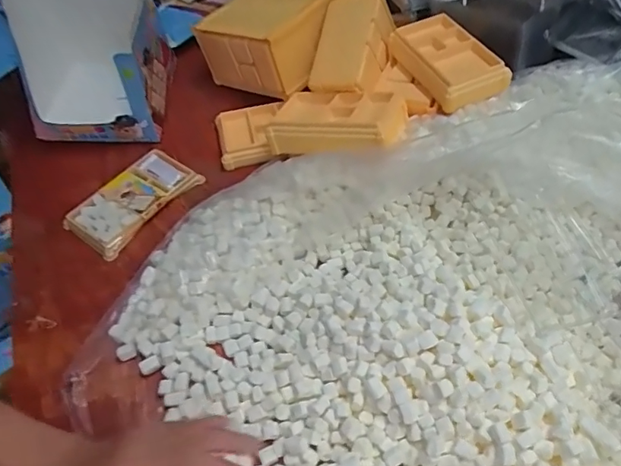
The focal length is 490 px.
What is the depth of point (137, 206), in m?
0.523
